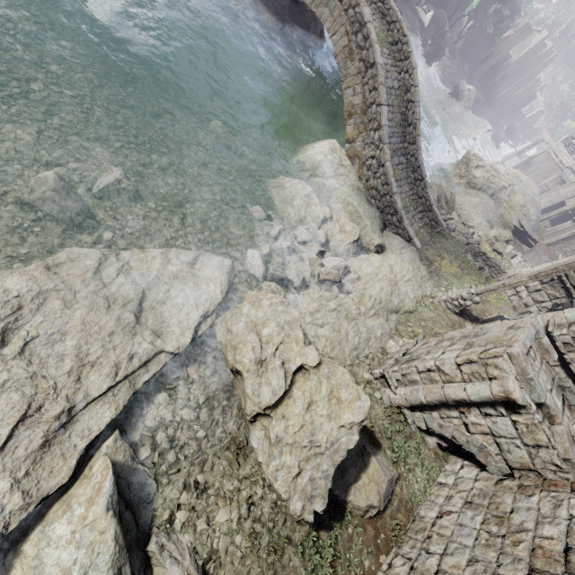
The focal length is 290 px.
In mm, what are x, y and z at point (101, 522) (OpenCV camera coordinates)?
(-2548, 3211, 3930)

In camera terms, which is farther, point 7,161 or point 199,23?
point 199,23

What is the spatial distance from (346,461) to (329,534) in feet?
4.24

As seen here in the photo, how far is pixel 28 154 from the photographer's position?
22.7 ft

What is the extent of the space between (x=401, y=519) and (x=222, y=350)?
17.6 ft

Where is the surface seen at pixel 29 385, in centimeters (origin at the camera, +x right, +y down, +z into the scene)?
(-393, 150, 437)

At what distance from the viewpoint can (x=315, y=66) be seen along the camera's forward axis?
18.5m

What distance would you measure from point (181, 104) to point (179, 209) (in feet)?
16.5

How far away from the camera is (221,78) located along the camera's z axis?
12.5 metres

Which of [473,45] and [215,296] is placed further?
[473,45]

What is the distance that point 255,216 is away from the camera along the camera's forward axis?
10.0 metres

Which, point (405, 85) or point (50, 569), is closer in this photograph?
point (50, 569)

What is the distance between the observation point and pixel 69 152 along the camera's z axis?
7496mm

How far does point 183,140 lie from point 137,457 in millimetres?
9461

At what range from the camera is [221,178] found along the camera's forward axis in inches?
395

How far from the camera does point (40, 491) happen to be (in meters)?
3.99

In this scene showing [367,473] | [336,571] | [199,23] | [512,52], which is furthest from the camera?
[512,52]

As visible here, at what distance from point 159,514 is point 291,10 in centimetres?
2143

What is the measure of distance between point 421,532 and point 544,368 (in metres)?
4.52

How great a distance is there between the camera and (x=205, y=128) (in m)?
10.7

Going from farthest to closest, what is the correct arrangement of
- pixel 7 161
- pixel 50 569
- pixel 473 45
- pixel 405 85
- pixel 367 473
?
pixel 473 45, pixel 405 85, pixel 7 161, pixel 367 473, pixel 50 569

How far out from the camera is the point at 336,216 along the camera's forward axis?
438 inches

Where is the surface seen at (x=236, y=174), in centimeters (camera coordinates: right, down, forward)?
(-186, -413, 1054)
